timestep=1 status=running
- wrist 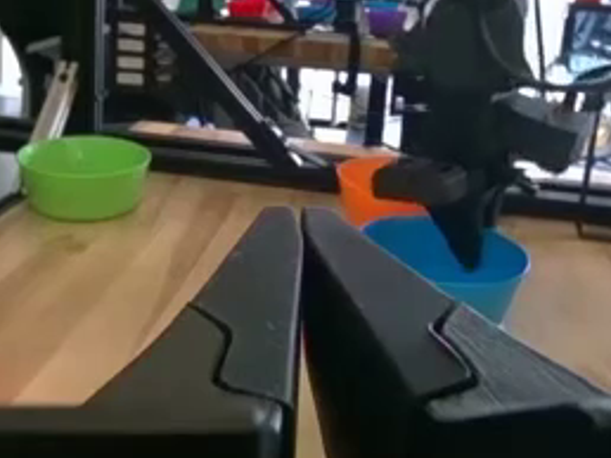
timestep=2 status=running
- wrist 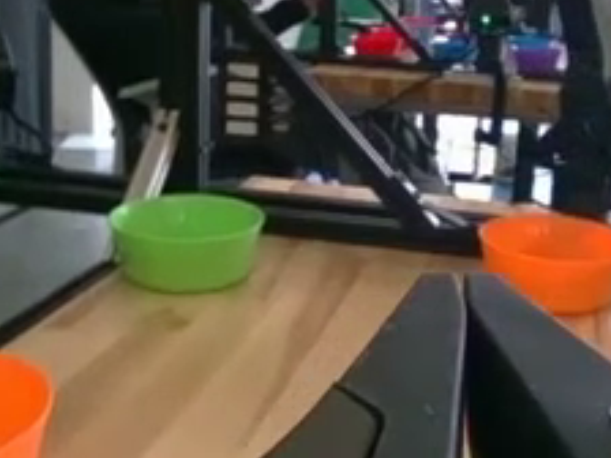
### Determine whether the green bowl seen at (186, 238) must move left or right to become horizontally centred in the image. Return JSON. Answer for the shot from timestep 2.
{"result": "right"}

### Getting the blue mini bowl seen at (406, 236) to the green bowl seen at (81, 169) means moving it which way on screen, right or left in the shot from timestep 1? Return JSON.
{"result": "left"}

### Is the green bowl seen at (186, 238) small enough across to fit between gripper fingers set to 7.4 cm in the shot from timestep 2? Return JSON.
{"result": false}

